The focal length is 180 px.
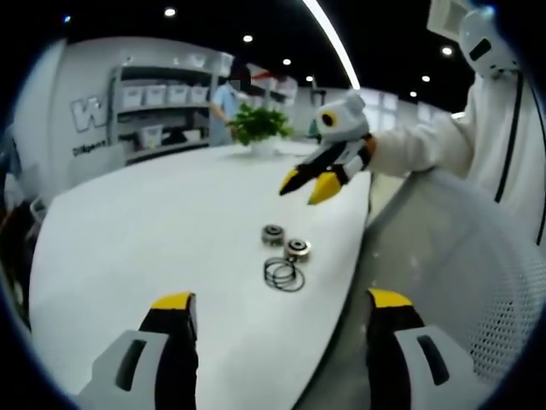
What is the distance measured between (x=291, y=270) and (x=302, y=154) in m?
1.063

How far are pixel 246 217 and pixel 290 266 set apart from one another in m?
0.161

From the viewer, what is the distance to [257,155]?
97.6 centimetres

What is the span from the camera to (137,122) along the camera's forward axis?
1.663 meters

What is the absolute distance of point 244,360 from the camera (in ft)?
0.423

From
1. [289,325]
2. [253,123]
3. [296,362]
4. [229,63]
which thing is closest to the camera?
[296,362]

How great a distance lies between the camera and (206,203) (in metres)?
0.422

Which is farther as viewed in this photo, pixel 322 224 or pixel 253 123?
pixel 253 123

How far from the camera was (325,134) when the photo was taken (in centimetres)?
27.6

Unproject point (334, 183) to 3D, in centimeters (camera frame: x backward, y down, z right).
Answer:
(-22.5, -3.6, 7.4)

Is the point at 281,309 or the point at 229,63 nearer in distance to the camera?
the point at 281,309

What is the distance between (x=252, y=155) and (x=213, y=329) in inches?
40.51

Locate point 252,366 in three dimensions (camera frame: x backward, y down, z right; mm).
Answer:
(-124, 147, -23)

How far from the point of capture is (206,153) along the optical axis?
108.5 cm

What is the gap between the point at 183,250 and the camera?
0.866ft

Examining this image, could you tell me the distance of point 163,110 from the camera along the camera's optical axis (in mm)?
1881

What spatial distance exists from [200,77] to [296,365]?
297.4 centimetres
